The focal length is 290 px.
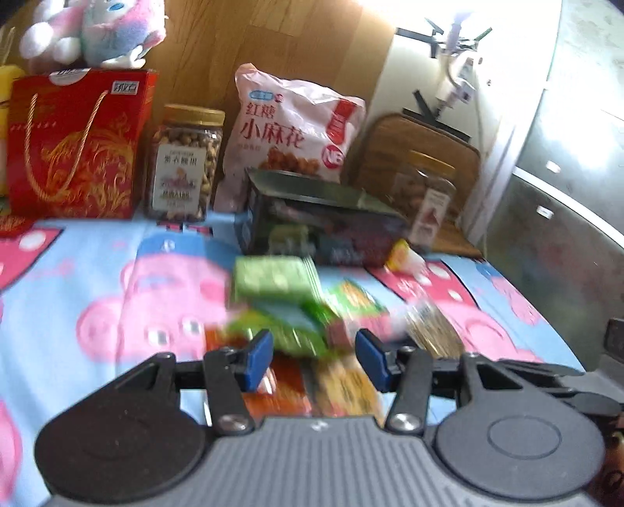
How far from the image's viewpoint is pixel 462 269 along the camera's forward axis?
0.524 m

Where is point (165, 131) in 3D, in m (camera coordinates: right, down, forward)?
(-0.195, -0.173, 0.301)

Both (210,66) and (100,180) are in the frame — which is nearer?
(100,180)

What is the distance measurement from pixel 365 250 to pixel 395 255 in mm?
67

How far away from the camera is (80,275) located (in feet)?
0.696

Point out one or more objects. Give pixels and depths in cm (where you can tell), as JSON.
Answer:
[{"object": "plush toy", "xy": [93, 31]}, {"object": "red gift box", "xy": [78, 140]}, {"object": "nut jar", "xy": [183, 163], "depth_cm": 32.5}, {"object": "dark open tin box", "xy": [324, 217], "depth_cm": 33.4}, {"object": "brown cushion", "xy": [421, 144], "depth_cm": 56.1}, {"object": "pink snack bag", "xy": [293, 128], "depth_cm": 40.8}]

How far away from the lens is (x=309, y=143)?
42.8cm

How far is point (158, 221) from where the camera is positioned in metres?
0.350

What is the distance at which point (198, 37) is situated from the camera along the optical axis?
0.319 meters

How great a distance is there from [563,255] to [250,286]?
688 mm

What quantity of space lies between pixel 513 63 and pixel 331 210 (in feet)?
2.497

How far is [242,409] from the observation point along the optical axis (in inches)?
2.61

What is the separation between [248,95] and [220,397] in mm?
431

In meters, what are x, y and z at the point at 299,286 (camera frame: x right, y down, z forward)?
(-0.018, 0.018, 0.271)

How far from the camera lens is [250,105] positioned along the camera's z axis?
37.8 centimetres

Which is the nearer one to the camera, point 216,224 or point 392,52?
point 216,224

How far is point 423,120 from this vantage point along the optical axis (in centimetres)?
54.6

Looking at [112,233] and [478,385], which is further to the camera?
[112,233]
